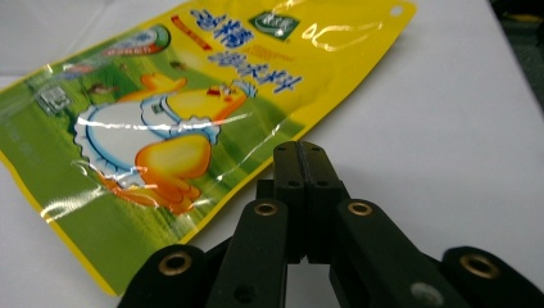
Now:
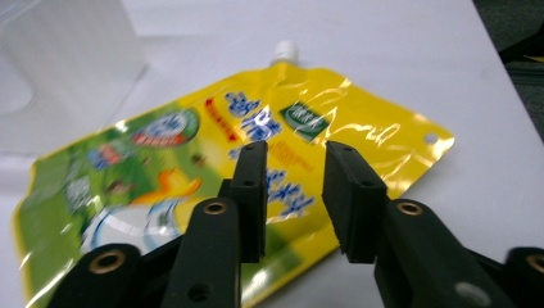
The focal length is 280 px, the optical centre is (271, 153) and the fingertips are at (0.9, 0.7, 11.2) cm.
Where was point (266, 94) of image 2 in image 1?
[231, 7]
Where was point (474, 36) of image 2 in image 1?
out of view
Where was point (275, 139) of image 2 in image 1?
[250, 44]
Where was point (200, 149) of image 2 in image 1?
[177, 57]
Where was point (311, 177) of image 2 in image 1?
[293, 64]
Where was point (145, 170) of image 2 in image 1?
[125, 73]
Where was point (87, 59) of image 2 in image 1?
out of view
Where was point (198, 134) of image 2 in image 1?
[171, 44]
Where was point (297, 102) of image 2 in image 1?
[263, 10]
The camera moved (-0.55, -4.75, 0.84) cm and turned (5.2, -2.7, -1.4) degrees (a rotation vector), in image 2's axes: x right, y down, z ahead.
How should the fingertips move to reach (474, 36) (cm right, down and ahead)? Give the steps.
Match in image 1: out of view, so can't triangulate
Depth by eye: about 22.8 cm
Right of the camera: about 16.7 cm
Down from the camera: about -9.7 cm
Offset = (right, down, depth) - fingertips = (16.7, -9.7, 22.8) - (0.9, 0.7, 11.2) = (15.8, -10.4, 11.6) cm
Is that point where the fingertips would close? no
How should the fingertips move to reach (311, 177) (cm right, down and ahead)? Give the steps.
Match in image 1: (293, 64)
Lens distortion: small
Corrected for the turn = (293, 64) rotated by (-5.2, 2.7, 1.4) degrees = (307, 92)
Disparity in y = 92 - 177 = -85 px
Pixels from centre = 92 - 153 = -61 px
Depth = (focal length * move down - pixels from centre * move ahead) / disparity = (280 * (-4.75) - (-61) * 0.84) / (-85) = (-1330 - (-51.24)) / (-85) = -1278.76 / (-85) = 15.0 cm
Right of the camera = (x - centre x) * depth / focal length = (311 - 271) * 15.0 / 280 = 2.1 cm
Down from the camera = (y - centre y) * depth / focal length = (177 - 153) * 15.0 / 280 = 1.3 cm
Offset = (right, down, depth) - fingertips = (2.1, 1.3, 15.0) - (0.9, 0.7, 11.2) = (1.2, 0.6, 3.8) cm
Is that point where the fingertips would close? no
